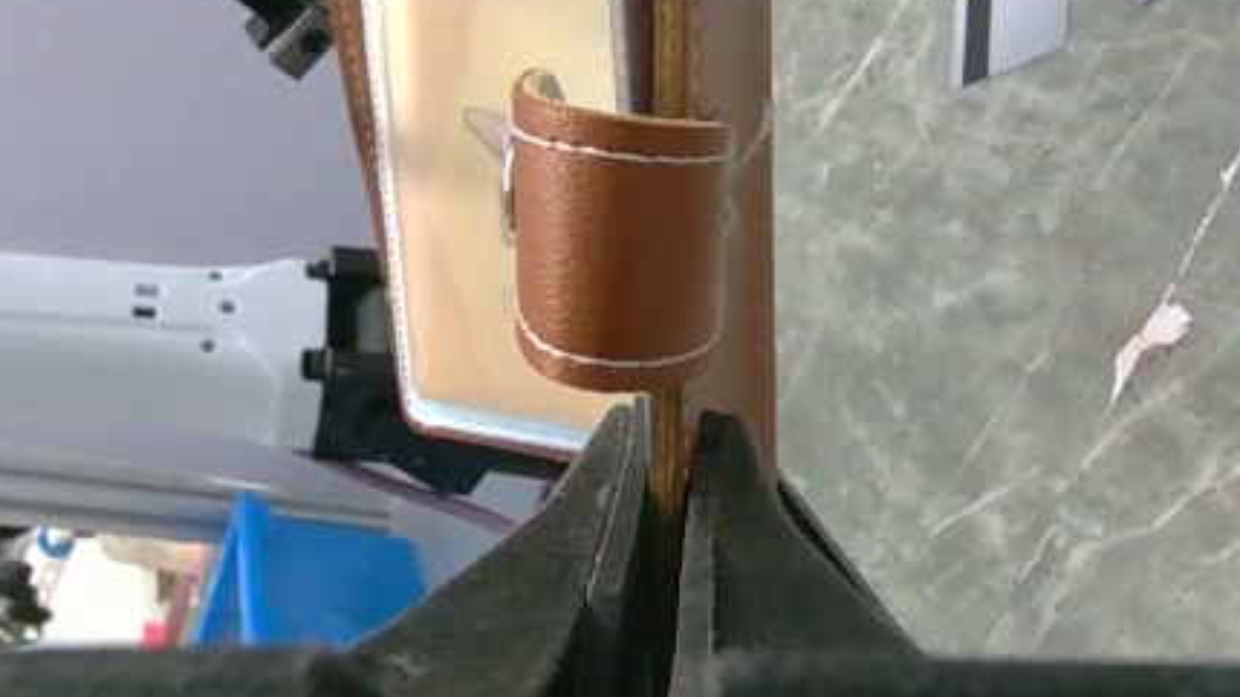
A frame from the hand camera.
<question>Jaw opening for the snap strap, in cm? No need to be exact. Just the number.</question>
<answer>2</answer>
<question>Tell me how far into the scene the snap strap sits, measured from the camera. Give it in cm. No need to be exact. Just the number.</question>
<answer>11</answer>
